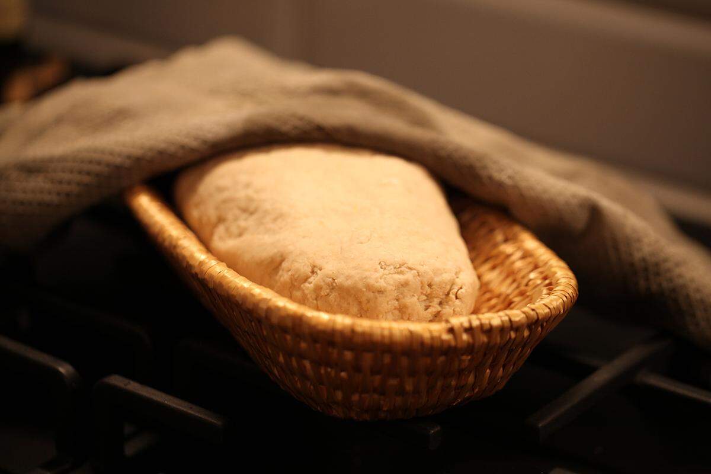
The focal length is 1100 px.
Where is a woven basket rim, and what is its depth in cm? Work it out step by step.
Location: (330, 319)
Opposite edges: (127, 202), (564, 312)
Size in the image = sqrt((564 - 127)^2 + (312 - 202)^2) = 451 px
True size ≈ 20.6 cm
Distance from the camera = focal length * true size / size in the image = 1100 * 20.6 / 451 = 50.2 cm
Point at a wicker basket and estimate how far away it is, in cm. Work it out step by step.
Location: (374, 345)
Opposite edges: (196, 292), (551, 327)
Size in the image = sqrt((551 - 196)^2 + (327 - 292)^2) = 357 px
True size ≈ 16.3 cm
Distance from the camera = focal length * true size / size in the image = 1100 * 16.3 / 357 = 50.2 cm
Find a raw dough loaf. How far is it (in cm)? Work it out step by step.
Location: (333, 230)
Opposite edges: (177, 181), (476, 275)
Size in the image = sqrt((476 - 177)^2 + (275 - 181)^2) = 313 px
True size ≈ 15.8 cm
Distance from the camera = focal length * true size / size in the image = 1100 * 15.8 / 313 = 55.5 cm
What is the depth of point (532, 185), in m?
0.61
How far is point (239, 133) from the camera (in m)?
0.63
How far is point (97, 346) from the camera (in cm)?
66.8
